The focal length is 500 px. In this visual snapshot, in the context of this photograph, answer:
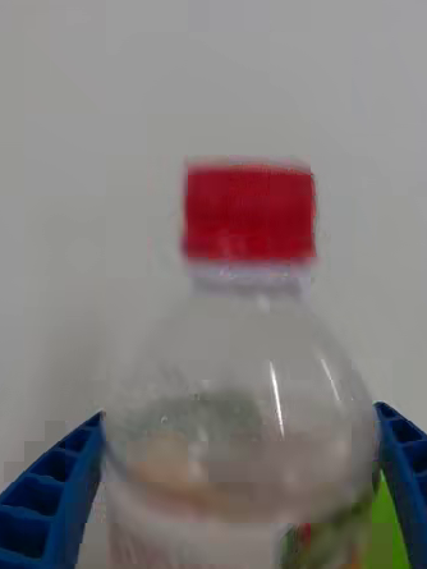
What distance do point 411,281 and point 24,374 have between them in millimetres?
302

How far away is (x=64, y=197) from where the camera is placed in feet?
0.679

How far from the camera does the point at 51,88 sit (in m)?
0.187

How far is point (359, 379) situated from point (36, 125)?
12.58 inches

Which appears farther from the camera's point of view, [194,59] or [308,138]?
[308,138]

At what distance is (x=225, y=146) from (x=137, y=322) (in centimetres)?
9.7

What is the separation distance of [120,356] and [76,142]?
0.108m

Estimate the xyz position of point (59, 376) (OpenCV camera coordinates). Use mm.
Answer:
(-72, 43, 240)

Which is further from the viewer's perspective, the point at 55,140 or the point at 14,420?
the point at 14,420

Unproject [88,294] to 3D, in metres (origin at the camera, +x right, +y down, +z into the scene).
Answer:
(-0.056, 0.005, 0.231)

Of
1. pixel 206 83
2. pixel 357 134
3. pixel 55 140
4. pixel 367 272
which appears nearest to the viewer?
pixel 55 140

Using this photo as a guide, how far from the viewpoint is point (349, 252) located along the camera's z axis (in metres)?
0.336

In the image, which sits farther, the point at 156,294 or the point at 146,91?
the point at 156,294

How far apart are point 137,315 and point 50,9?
5.33 inches

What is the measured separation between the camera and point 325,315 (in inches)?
13.71

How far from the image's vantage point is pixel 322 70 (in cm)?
26.0

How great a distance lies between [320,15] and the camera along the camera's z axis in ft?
0.804

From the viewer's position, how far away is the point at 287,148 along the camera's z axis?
0.267m

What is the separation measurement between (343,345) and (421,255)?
0.099m

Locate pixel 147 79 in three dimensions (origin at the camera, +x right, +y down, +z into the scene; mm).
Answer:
(-27, -84, 208)

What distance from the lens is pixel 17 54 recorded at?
0.176 m

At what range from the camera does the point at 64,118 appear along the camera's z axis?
0.194 m

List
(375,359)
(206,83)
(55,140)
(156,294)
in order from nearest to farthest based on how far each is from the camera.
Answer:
(55,140) < (206,83) < (156,294) < (375,359)
